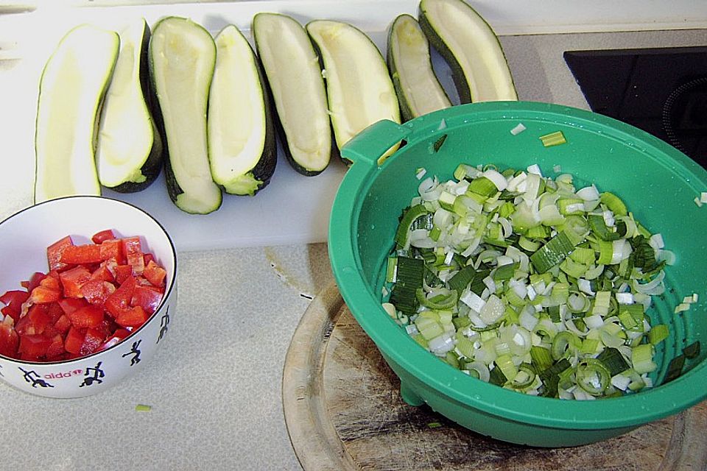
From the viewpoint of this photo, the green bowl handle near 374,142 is 719 mm away.
